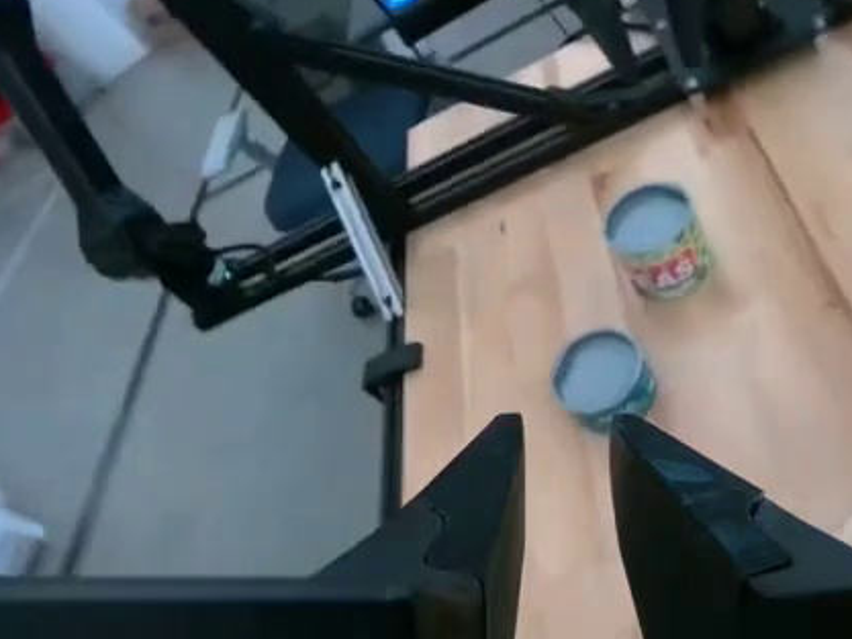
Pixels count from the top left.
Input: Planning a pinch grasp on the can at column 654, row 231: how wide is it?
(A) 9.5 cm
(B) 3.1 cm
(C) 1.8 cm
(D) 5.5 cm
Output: (D)
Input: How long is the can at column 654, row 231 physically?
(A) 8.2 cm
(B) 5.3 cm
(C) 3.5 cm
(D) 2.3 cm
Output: (A)
